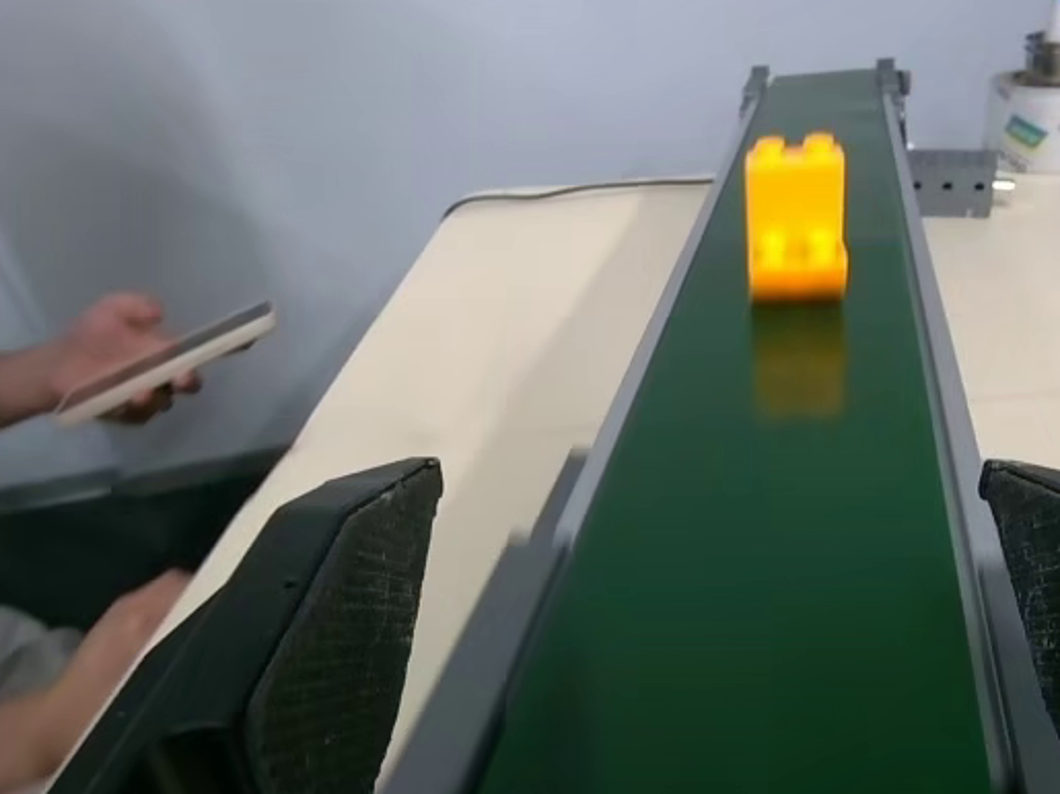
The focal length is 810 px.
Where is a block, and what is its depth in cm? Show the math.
Pixel: (795, 184)
Endpoints: (794, 147), (798, 299)
Apparent size = sqrt((798 - 794)^2 + (299 - 147)^2) = 152 px
Actual size ≈ 4.7 cm
Depth = focal length * actual size / apparent size = 810 * 4.7 / 152 = 25.0 cm
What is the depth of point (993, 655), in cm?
12.3
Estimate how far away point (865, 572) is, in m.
0.143
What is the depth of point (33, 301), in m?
1.001
